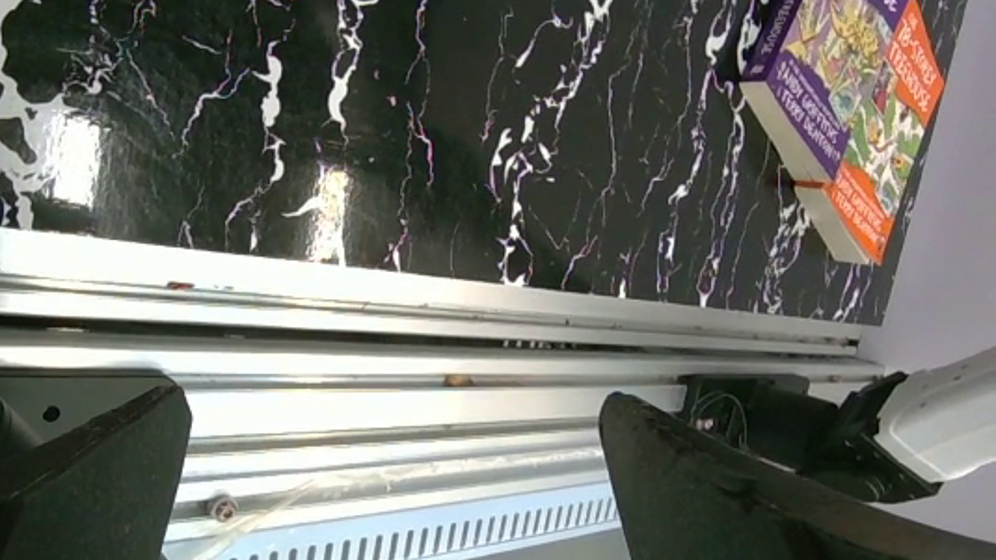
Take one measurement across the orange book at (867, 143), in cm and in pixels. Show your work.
Actual size ≈ 21.6 cm
Edge pixels: (830, 248), (917, 5)
Size in pixels = sqrt((917 - 830)^2 + (248 - 5)^2) = 258 px
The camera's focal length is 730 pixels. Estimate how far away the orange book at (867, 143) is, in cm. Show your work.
Distance = focal length * actual size / size in pixels = 730 * 21.6 / 258 = 61.1 cm
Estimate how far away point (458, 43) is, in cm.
36.2
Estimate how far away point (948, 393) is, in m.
0.48
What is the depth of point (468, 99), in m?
0.37
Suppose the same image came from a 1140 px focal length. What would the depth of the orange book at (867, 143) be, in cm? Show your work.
Distance = focal length * actual size / size in pixels = 1140 * 21.6 / 258 = 95.4 cm
